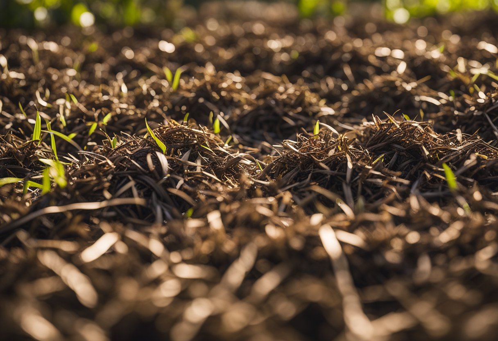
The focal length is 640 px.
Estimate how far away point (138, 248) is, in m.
0.402
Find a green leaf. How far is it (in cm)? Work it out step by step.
Pixel: (52, 139)
Opposite edges: (47, 120), (57, 159)
Size in the image = √((57 - 47)² + (159 - 120)²) = 40 px
Real size ≈ 3.1 cm
Distance from the camera = focal length × real size / size in the image = 640 × 3.1 / 40 = 49.6 cm
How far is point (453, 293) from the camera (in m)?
0.359
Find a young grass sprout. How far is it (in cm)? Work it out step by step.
Pixel: (156, 138)
Opposite edges: (145, 119), (165, 153)
Size in the image = √((165 - 145)² + (153 - 119)²) = 39 px
Real size ≈ 2.9 cm
Distance from the camera = focal length × real size / size in the image = 640 × 2.9 / 39 = 47.6 cm
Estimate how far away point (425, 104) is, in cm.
61.3
